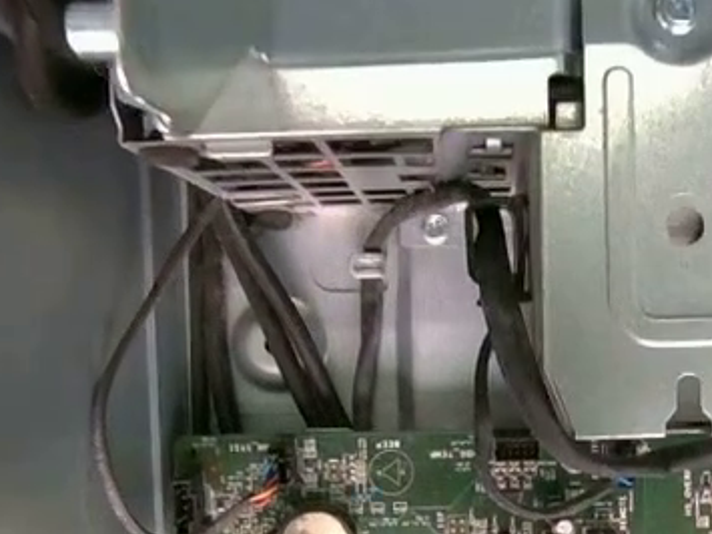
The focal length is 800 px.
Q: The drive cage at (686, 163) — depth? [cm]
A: 13.1
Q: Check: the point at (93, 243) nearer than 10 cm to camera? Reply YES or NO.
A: NO
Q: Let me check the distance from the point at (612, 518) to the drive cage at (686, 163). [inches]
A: 4.6
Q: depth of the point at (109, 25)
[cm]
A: 14.1
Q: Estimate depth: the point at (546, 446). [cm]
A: 14.9
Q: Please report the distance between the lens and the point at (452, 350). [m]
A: 0.229
